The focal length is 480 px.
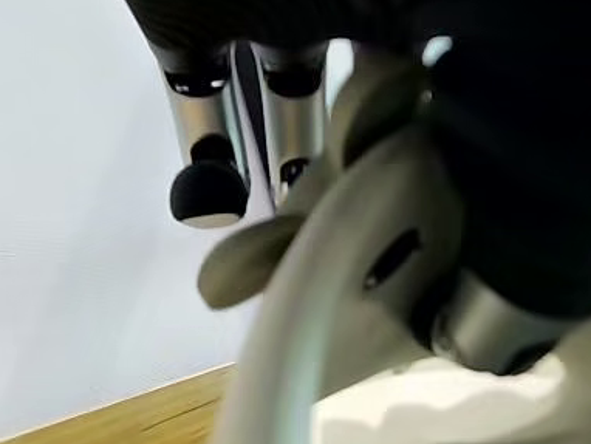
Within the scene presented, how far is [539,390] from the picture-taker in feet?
0.622

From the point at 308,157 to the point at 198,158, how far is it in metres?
0.030

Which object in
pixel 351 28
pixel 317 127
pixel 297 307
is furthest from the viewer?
pixel 317 127

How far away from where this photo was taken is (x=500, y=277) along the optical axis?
7.1 centimetres

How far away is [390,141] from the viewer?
72 mm

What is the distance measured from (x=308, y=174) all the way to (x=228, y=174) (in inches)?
1.86

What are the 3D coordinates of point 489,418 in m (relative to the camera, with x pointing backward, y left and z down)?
(-0.171, -0.074, 0.075)

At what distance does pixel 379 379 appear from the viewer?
0.195 metres

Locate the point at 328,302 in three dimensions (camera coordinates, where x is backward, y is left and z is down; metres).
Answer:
(-0.093, -0.006, 0.016)

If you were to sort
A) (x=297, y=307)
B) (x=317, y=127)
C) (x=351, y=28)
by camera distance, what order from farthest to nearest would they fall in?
(x=317, y=127)
(x=297, y=307)
(x=351, y=28)

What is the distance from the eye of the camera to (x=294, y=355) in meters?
0.087

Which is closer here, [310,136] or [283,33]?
[283,33]

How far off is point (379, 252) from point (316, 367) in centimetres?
2.4

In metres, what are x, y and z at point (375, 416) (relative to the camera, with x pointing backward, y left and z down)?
(-0.171, -0.029, 0.072)

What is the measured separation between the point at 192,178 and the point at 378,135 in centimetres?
7.1

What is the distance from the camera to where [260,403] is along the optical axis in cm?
8.1

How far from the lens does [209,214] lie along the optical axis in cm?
12.9

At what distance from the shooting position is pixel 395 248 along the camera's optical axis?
0.084 metres

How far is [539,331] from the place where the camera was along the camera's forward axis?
7.5 centimetres

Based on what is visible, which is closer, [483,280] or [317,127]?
[483,280]

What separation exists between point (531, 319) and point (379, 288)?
0.098ft

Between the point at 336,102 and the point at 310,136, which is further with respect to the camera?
the point at 310,136

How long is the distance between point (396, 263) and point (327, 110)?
0.057 m
